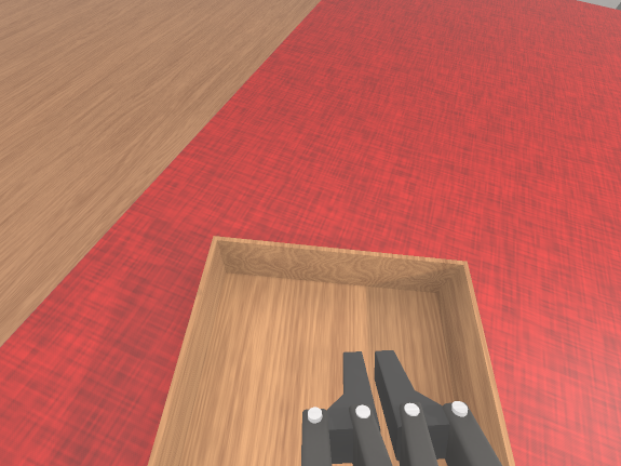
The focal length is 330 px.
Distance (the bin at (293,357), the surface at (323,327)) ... 1.4 inches
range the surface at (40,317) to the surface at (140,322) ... 3.2 inches
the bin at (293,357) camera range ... 10.5 inches
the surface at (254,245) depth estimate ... 10.3 inches
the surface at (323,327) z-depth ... 11.1 inches
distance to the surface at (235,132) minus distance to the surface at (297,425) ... 6.9 inches
